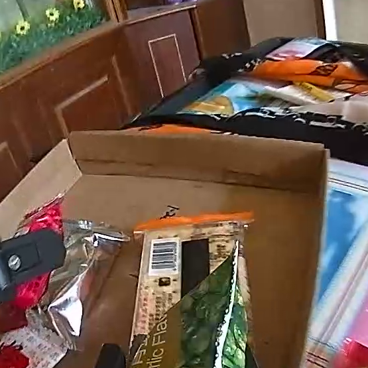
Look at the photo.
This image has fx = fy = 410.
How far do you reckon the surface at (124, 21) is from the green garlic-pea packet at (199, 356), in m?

roughly 1.365 metres

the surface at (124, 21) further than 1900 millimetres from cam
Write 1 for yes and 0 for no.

0

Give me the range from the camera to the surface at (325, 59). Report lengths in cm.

roughly 44.5 centimetres

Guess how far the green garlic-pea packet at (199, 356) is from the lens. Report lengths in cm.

roughly 8.8 centimetres

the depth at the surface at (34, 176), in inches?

roughly 11.6 inches

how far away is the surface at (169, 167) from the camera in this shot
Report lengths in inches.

roughly 12.1 inches

